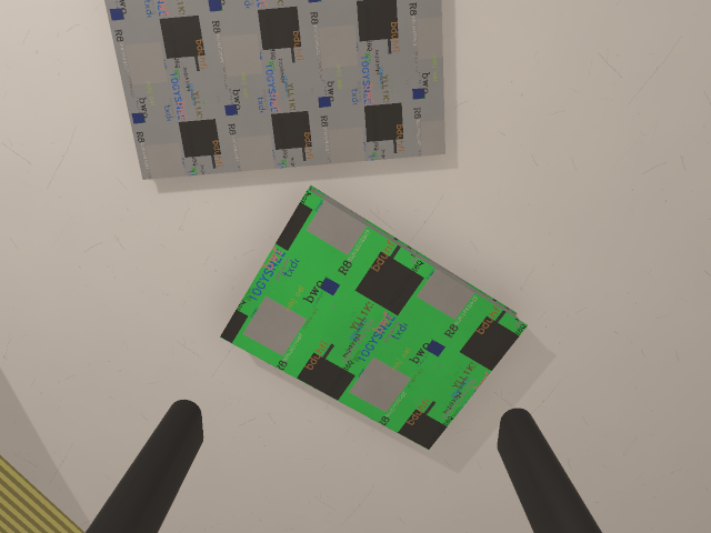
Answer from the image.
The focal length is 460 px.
Relative to the camera, the book located at (371, 321) sits at a depth of 14.4 inches.
The range from the camera to pixel (249, 66) is 12.9 inches.
Comparing pixel (54, 393) and pixel (530, 103), the smaller distance from the camera belongs to pixel (530, 103).
